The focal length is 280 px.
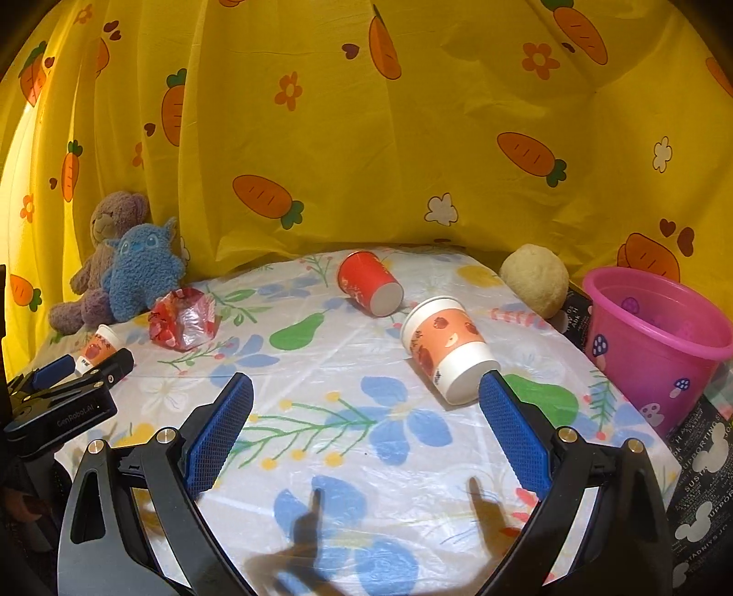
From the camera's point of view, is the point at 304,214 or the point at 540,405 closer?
the point at 540,405

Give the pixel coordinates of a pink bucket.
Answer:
[655, 348]

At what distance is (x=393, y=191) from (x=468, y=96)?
0.277 m

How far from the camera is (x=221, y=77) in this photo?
0.385 metres

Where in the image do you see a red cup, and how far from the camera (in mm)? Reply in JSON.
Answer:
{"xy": [370, 283], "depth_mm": 361}

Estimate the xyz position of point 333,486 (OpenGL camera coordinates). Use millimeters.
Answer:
(-22, -131, -167)

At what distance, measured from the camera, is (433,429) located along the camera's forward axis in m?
0.206

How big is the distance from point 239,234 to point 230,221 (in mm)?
34

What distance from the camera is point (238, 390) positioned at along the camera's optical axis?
3.79 inches

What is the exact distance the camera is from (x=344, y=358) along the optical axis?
0.302 meters

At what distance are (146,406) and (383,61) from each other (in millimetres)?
575

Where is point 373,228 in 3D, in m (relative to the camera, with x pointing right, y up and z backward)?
(0.017, 0.136, -0.527)

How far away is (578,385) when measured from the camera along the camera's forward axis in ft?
0.685

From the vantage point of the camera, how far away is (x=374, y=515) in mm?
144

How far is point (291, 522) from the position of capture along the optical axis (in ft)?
0.459

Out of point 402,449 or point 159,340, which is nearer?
point 402,449

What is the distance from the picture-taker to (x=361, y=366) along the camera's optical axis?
0.289 metres

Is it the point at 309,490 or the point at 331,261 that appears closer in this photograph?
the point at 309,490

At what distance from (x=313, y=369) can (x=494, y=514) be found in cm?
22.1
